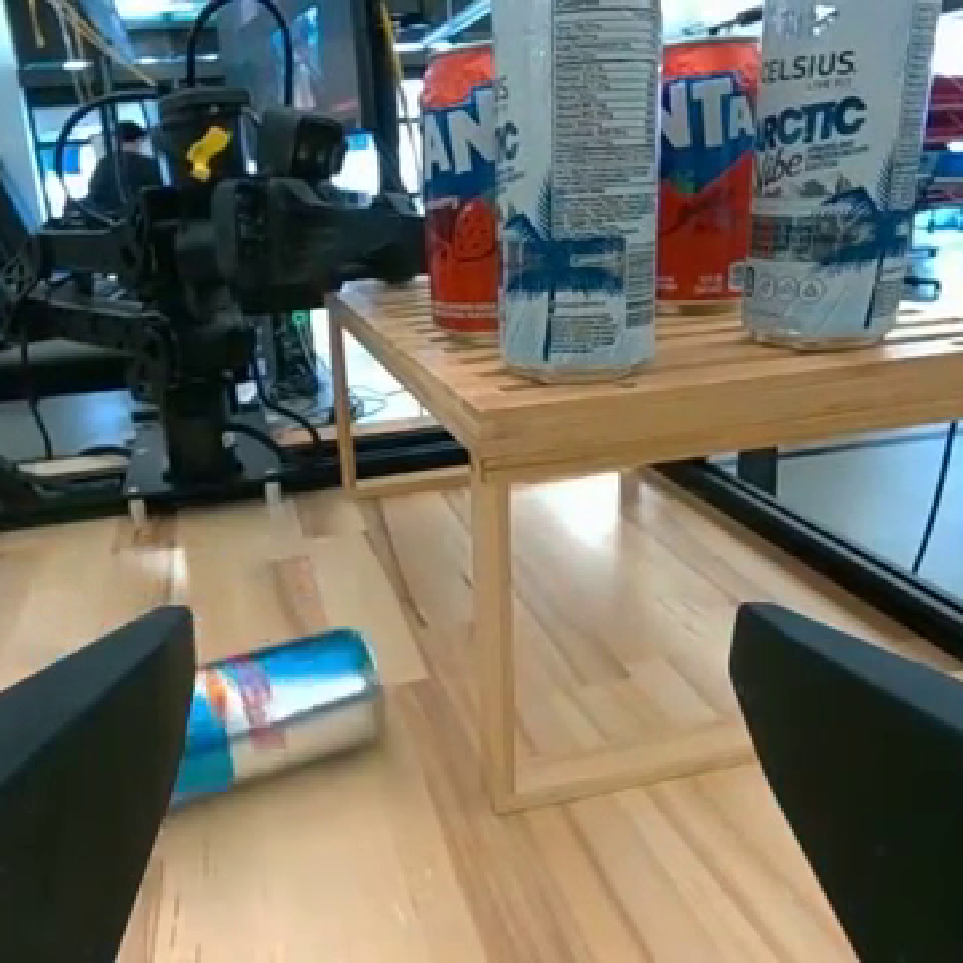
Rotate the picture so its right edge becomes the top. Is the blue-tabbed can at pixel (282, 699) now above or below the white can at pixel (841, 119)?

below

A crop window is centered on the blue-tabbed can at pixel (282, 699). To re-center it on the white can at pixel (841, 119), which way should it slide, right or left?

right

